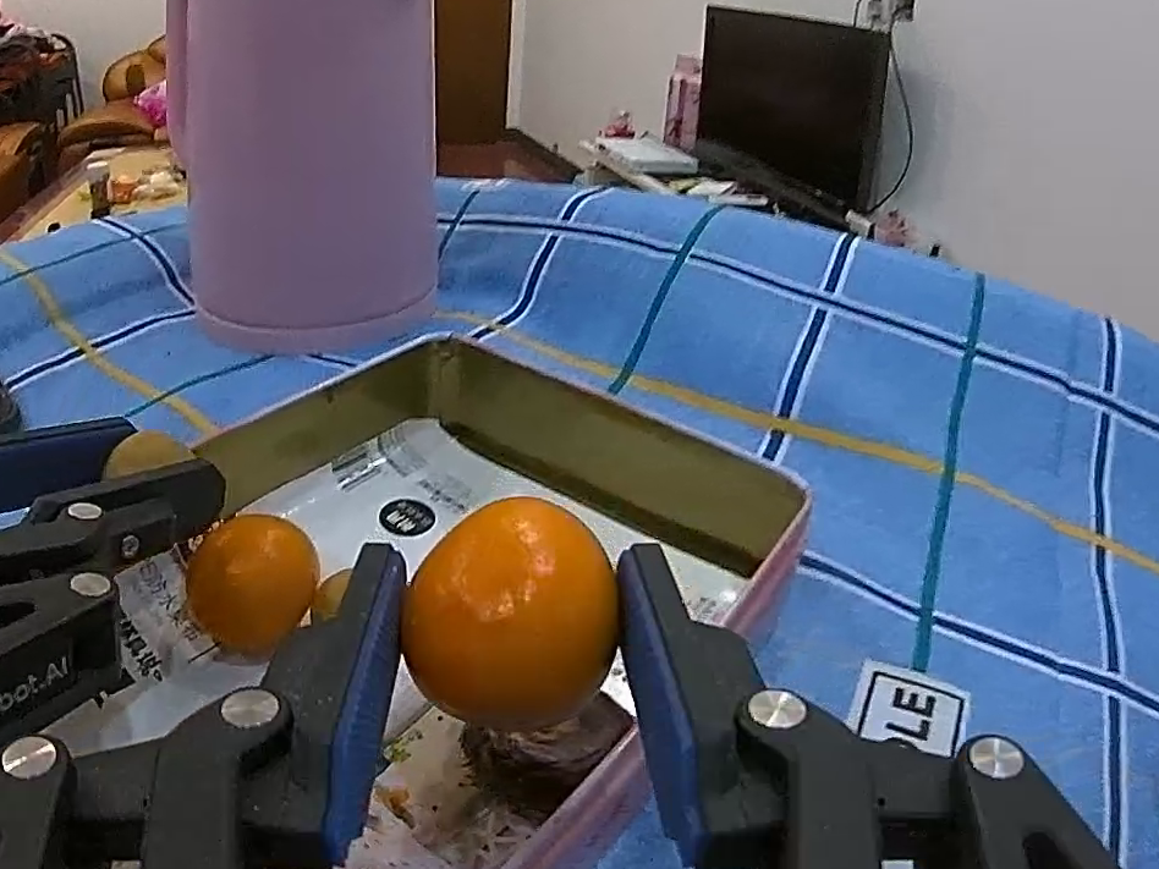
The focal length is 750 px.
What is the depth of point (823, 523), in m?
0.258
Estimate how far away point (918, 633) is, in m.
0.207
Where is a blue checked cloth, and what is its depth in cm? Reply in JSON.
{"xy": [1056, 520], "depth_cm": 24.4}
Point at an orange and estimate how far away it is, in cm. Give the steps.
Location: (512, 608)
Edges: (423, 563), (608, 668)
Size in pixels = sqrt((608 - 423)^2 + (668 - 563)^2) = 213 px
Physical size ≈ 3.2 cm
Depth = focal length * physical size / size in pixels = 750 * 3.2 / 213 = 11.3 cm
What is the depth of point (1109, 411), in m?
0.269
